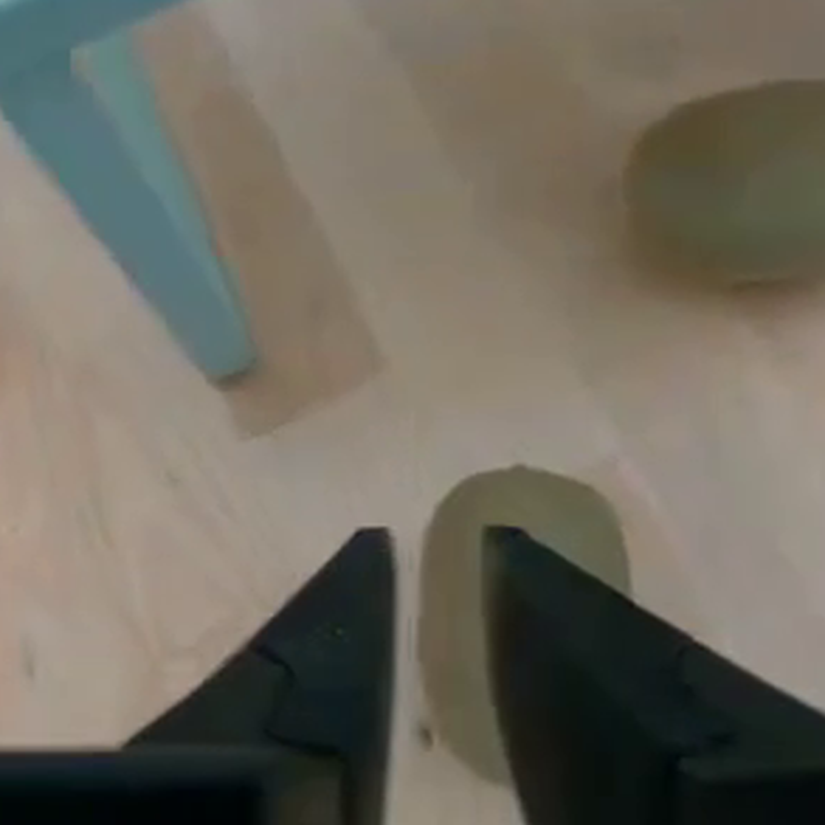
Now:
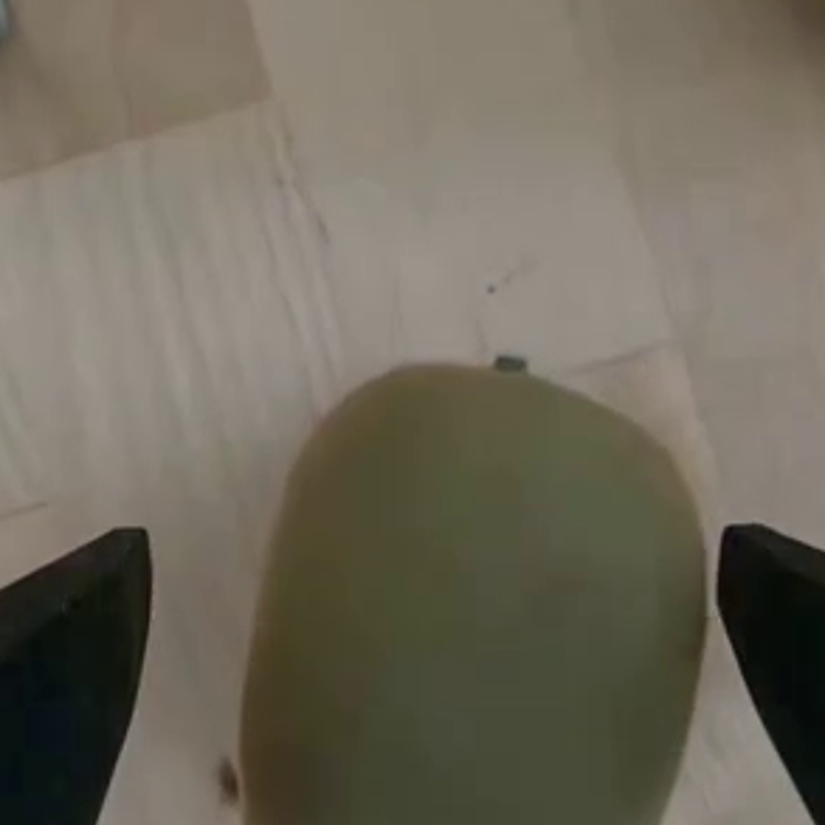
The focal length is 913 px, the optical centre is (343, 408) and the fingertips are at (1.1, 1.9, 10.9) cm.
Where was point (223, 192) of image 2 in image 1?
[371, 418]
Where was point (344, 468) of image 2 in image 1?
[445, 524]
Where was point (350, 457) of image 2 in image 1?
[451, 521]
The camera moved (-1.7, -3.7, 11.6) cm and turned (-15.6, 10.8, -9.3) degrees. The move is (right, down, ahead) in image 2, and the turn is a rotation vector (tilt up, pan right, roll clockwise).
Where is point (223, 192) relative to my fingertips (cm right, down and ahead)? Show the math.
Same point in image 1: (371, 418)
Lens distortion: small, but the parallax is too slight for a reliable depth
Estimated depth ≈ 13.4 cm
Right of the camera = (x - centre x) × depth / focal length = (223 - 343) × 13.4 / 913 = -1.8 cm
Down from the camera = (y - centre y) × depth / focal length = (192 - 408) × 13.4 / 913 = -3.2 cm
From the fingertips = (right, down, depth) - fingertips = (-1.8, -3.2, 13.4) - (1.1, 1.9, 10.9) = (-2.9, -5.1, 2.5) cm
If I closed now, would that point be between the fingertips? no
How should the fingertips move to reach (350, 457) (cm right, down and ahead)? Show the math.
Same point in image 1: (451, 521)
Lens distortion: small
With the camera's turn undone = (451, 521) rotated by (15.6, -10.8, 9.3) degrees = (279, 273)
Disparity in y = 273 - 457 = -184 px
Pixels from centre = 273 - 408 = -135 px
Depth = (focal length × move down - pixels from centre × move ahead) / disparity = (913 × (-3.7) - (-135) × 11.6) / (-184) = (-3378.1 - (-1566)) / (-184) = -1812.1 / (-184) = 9.8 cm
Right of the camera = (x - centre x) × depth / focal length = (350 - 343) × 9.8 / 913 = 0.1 cm
Down from the camera = (y - centre y) × depth / focal length = (457 - 408) × 9.8 / 913 = 0.5 cm
From the fingertips = (right, down, depth) - fingertips = (0.1, 0.5, 9.8) - (1.1, 1.9, 10.9) = (-1.0, -1.4, -1.1) cm
If I closed now, would that point be between the fingertips? maybe
